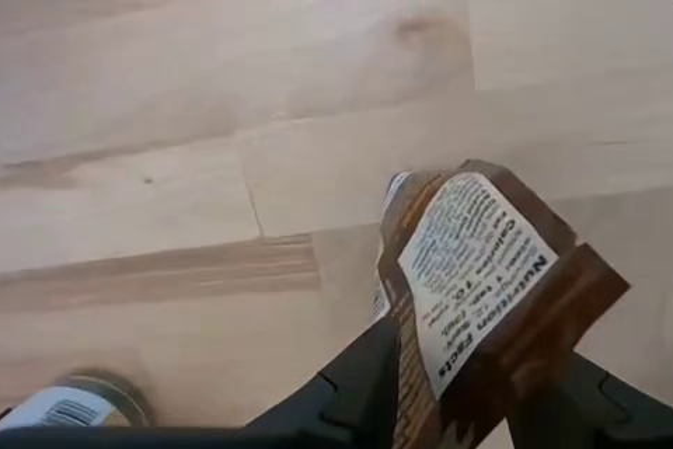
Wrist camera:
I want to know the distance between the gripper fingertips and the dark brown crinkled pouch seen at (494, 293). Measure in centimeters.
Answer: 1.7
